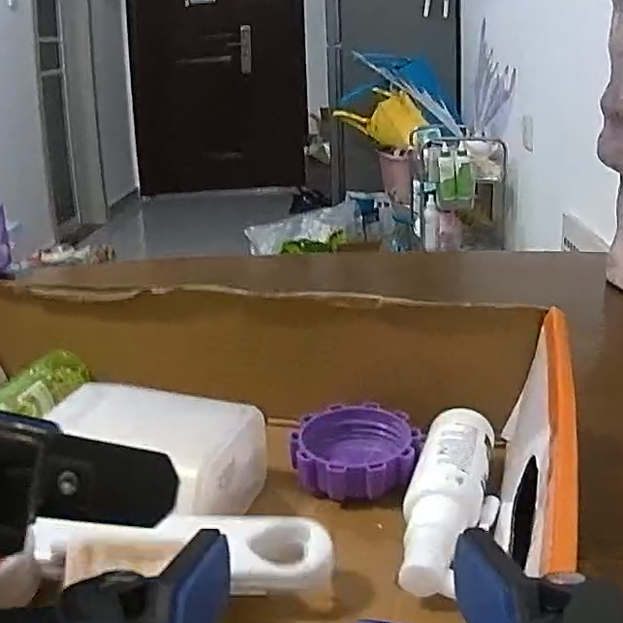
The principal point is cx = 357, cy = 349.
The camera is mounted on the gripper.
Q1. Estimate where the purple lid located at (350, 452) is relative to the camera in 3D, returning x, y, z in inches with axes x right, y down, z forward.
A1. 0.1, 1.2, 11.3

